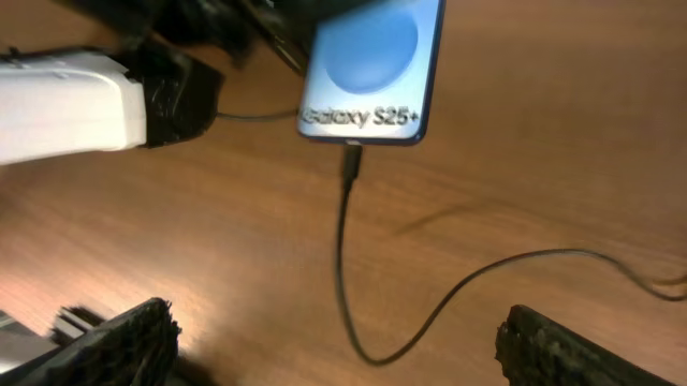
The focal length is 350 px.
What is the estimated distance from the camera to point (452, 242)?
1.396ft

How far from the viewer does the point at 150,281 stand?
522mm

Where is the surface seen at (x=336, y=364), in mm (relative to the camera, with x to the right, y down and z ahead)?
(-5, 205, 413)

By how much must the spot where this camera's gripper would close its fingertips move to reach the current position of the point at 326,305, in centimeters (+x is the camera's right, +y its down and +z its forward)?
(-1.7, 10.8, 34.5)

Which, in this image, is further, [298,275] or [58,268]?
[58,268]

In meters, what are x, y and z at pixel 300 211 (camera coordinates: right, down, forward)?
(-0.057, 0.028, 0.495)

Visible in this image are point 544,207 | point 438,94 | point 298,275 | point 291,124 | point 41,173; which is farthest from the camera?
point 41,173

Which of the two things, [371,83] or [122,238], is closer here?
[371,83]

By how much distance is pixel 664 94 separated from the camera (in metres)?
0.418

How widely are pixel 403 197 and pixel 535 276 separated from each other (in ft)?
0.581

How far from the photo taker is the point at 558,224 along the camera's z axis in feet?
1.313

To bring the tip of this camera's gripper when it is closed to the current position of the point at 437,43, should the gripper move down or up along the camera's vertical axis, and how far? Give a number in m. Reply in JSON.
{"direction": "up", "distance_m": 0.114}

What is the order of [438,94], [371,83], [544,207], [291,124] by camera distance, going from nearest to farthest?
[371,83] → [544,207] → [438,94] → [291,124]

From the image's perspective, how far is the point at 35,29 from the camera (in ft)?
2.337

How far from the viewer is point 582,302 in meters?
0.369

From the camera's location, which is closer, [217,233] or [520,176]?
[520,176]

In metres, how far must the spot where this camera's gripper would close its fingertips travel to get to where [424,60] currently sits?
0.143

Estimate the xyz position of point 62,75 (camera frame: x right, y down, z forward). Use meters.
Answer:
(-0.168, -0.070, 0.208)

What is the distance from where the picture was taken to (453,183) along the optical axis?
0.450m

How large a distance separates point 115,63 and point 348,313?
34.8cm

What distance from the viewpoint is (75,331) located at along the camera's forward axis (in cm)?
50.3

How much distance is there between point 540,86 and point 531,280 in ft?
0.849

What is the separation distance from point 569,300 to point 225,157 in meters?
0.504

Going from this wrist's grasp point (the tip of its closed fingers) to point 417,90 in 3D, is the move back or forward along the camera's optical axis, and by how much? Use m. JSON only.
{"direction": "forward", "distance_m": 0.086}

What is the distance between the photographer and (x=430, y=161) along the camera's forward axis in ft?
1.538

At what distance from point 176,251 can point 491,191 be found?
45.7cm

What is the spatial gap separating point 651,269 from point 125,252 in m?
0.698
